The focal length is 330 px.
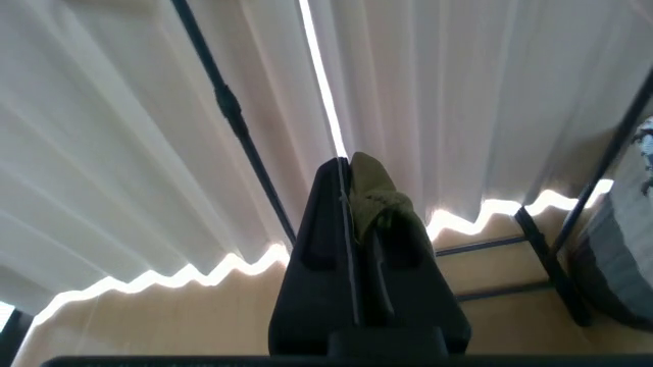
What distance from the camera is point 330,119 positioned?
82.3 centimetres

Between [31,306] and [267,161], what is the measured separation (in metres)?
1.27

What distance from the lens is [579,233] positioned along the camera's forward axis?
1026 millimetres

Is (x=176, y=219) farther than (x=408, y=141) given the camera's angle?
Yes

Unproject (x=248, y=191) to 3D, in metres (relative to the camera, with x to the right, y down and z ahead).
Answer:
(-0.230, 0.030, 1.041)

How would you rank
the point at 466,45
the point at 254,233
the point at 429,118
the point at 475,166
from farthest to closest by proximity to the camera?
the point at 254,233, the point at 475,166, the point at 429,118, the point at 466,45

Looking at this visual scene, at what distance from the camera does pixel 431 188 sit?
1067 millimetres

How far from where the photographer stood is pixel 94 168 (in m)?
0.88

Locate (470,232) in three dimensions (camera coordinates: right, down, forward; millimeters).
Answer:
(533, 186, 1201)

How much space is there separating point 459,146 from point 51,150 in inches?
41.99

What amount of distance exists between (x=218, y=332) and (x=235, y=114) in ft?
3.04

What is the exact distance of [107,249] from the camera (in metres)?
1.18

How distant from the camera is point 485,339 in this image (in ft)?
3.22

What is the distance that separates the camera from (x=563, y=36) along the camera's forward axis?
0.74 m

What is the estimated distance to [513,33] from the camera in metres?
0.70

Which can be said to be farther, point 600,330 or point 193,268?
point 193,268

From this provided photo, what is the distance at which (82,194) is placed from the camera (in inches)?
37.21

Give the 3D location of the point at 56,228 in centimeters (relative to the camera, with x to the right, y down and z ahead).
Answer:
(-84.8, 15.3, 106.4)

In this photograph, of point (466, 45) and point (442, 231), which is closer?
point (466, 45)

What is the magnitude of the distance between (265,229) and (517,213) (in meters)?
0.91

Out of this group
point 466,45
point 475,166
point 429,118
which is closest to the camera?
point 466,45

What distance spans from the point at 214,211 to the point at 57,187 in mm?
421

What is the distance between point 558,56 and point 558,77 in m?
0.06
